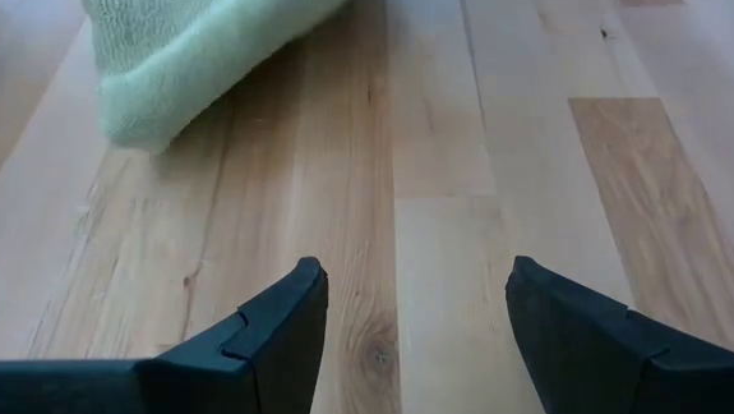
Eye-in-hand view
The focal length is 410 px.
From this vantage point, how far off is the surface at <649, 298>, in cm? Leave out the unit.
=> 14.9
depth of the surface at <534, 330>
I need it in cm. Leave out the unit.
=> 8.9
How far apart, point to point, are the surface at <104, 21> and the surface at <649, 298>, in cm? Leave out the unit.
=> 23.2
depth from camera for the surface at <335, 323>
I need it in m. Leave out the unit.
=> 0.149
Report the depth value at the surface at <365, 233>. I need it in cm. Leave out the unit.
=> 16.7
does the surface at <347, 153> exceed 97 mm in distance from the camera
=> Yes.
